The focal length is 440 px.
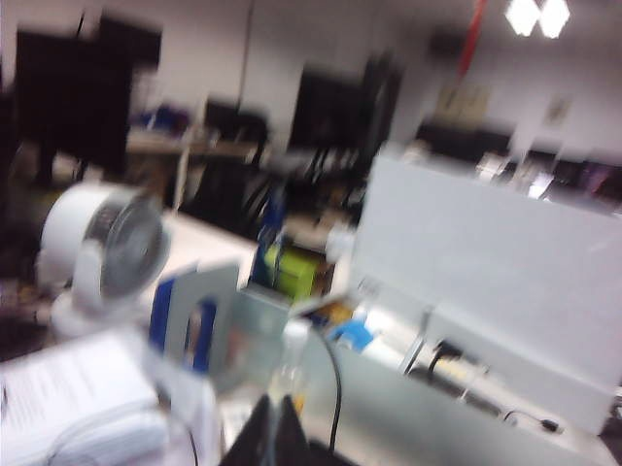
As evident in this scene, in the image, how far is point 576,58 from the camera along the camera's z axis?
5.248 meters

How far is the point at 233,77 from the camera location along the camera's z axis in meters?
4.141

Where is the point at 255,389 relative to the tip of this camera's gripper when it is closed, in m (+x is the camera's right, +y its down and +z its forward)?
(-0.109, 0.267, 0.754)

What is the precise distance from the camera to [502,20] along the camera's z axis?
5474 mm

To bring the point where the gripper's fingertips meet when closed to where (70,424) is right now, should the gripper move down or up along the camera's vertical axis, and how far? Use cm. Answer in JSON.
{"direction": "down", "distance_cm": 22.1}

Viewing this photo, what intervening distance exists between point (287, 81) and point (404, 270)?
4.008 metres

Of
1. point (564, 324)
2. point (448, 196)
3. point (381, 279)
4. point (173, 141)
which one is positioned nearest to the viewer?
point (564, 324)

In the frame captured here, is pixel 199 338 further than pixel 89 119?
No

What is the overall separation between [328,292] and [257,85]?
11.815 feet

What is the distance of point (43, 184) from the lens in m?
1.351

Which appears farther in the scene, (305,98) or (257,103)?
(257,103)

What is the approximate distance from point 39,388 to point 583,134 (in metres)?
6.093

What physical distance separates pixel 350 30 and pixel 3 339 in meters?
4.747

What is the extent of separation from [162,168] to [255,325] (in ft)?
9.699

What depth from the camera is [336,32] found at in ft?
15.434

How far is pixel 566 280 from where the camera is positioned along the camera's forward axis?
667 mm

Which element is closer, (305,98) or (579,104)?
(305,98)

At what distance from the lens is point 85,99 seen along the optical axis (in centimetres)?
120.4

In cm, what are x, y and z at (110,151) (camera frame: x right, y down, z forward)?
(-53.7, -20.8, 115.6)

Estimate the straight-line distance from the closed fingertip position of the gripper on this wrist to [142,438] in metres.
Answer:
0.612

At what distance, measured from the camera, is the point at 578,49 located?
5.223 m

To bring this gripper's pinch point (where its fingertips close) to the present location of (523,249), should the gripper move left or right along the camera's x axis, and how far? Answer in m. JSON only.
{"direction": "right", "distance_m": 0.336}

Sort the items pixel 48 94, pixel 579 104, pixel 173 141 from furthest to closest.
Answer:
1. pixel 579 104
2. pixel 173 141
3. pixel 48 94

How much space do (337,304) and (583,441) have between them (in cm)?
60.2

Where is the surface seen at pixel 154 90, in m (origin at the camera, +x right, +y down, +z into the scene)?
(-1.370, -1.188, 3.742)

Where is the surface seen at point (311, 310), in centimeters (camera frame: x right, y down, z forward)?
(-1.3, 19.4, 108.9)

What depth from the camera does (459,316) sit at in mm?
794
